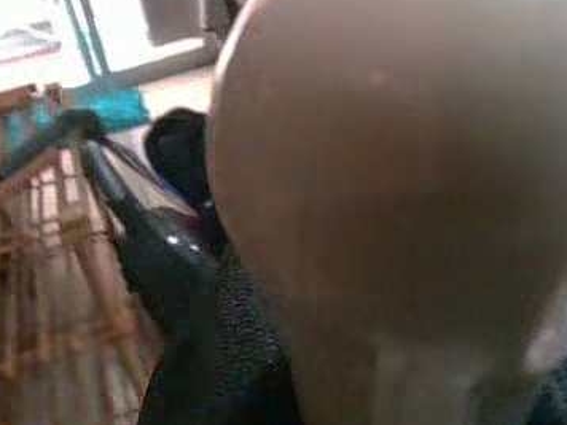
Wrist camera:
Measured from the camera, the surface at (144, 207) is 104.3 centimetres away.
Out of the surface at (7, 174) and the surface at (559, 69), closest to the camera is the surface at (559, 69).
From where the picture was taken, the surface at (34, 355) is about 90.9 centimetres away.
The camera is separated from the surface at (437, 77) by 5.1 centimetres.
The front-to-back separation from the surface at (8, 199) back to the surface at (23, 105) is 25.7 centimetres.
